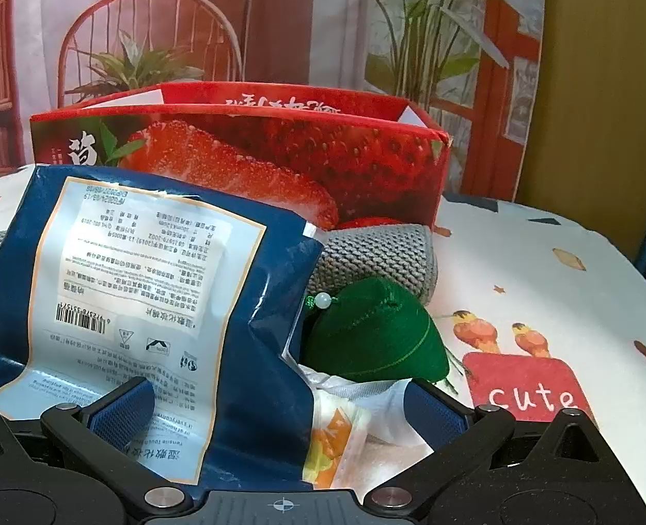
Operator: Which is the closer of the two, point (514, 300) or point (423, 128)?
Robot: Point (423, 128).
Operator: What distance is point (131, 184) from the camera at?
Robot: 15.0 centimeters.
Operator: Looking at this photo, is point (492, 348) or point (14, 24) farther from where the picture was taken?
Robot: Point (14, 24).
